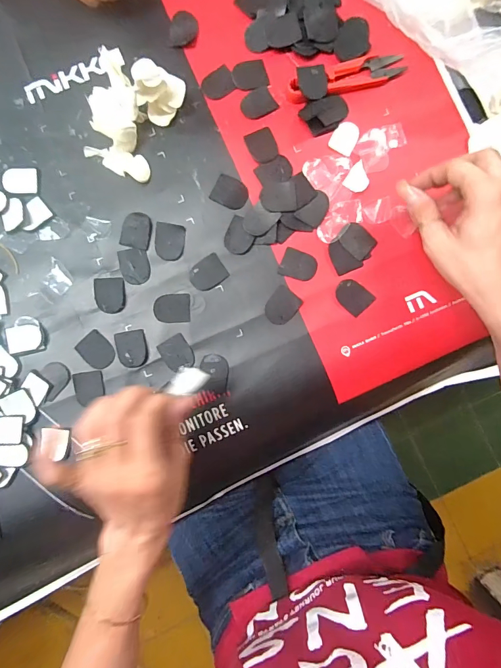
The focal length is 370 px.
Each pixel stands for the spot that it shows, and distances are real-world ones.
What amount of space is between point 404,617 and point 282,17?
51.2cm

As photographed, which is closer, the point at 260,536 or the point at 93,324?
the point at 93,324

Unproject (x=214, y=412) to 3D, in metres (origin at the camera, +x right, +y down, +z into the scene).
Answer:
(-0.034, 0.074, 0.349)

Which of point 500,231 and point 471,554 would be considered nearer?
point 500,231

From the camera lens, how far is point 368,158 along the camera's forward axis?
355 mm

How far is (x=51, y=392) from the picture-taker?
346 mm

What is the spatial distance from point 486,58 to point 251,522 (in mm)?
533

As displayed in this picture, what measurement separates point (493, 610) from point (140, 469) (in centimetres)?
126.2

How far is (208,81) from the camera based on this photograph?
14.17 inches

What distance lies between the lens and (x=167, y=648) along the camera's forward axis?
3.085 feet

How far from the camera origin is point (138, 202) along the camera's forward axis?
1.161ft

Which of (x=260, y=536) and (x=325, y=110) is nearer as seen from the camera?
(x=325, y=110)

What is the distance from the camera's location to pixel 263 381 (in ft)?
1.141

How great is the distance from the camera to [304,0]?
1.130 ft

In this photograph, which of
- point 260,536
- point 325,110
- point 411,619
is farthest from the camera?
point 260,536

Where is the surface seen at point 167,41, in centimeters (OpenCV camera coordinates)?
(-8.0, -28.4, 35.8)

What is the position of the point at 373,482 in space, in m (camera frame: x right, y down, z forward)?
(0.157, 0.191, 0.473)

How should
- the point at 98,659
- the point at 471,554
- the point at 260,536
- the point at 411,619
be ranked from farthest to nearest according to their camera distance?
the point at 471,554 → the point at 260,536 → the point at 98,659 → the point at 411,619

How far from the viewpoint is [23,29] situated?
358 mm

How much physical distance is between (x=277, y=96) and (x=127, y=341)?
10.94 inches

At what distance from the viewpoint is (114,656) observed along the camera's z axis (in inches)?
11.66

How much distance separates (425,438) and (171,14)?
1.047m

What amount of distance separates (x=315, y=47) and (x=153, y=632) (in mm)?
1231
